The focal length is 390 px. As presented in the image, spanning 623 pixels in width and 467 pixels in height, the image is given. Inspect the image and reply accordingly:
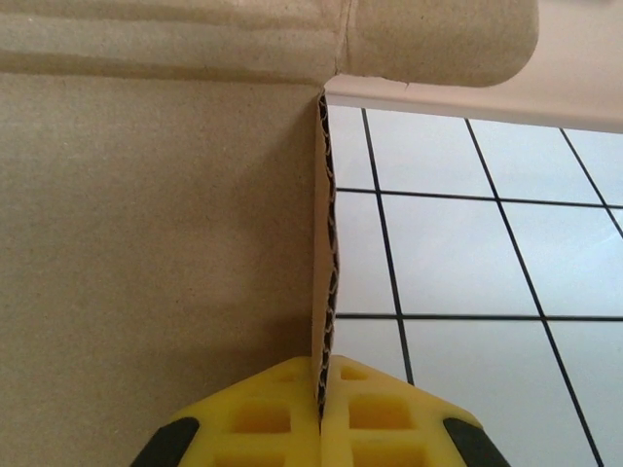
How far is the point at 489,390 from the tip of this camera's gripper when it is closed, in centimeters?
17.1

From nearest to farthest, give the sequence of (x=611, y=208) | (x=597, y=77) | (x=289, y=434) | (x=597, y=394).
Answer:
(x=289, y=434)
(x=597, y=394)
(x=611, y=208)
(x=597, y=77)

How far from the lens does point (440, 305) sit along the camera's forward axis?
24.6 cm

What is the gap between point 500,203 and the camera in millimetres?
304

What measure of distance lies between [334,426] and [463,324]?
0.669ft

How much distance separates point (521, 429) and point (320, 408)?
0.656ft

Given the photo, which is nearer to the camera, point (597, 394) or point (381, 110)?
point (597, 394)

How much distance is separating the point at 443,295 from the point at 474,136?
172 millimetres

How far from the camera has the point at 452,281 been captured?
0.844 feet

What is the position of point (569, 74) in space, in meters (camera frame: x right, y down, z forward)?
(0.251, -0.158, 0.369)

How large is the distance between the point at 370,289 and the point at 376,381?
17.1 centimetres

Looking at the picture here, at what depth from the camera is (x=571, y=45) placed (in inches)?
13.61

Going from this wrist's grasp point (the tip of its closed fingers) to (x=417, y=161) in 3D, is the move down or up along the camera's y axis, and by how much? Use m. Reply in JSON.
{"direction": "up", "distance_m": 0.097}

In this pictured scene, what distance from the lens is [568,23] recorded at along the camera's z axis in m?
0.329

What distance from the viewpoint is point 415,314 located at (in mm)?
240

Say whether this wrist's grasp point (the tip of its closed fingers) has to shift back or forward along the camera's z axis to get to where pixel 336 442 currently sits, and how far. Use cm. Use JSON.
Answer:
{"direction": "back", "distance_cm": 3.6}

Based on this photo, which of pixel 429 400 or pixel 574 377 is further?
pixel 574 377

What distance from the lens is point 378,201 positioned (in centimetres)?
28.6

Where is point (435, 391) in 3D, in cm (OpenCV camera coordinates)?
(7.0, 8.7, 21.6)

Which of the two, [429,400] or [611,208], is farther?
[611,208]

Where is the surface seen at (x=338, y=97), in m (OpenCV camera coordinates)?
(0.024, -0.127, 0.348)

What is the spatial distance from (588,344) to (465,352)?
0.087m

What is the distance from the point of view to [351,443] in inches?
2.25

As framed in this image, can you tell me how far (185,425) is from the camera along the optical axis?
6.2 cm

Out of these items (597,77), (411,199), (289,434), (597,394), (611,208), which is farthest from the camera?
(597,77)

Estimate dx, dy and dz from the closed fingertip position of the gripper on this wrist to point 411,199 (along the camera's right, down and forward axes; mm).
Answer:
(74, -63, 199)

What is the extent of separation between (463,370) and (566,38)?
312 millimetres
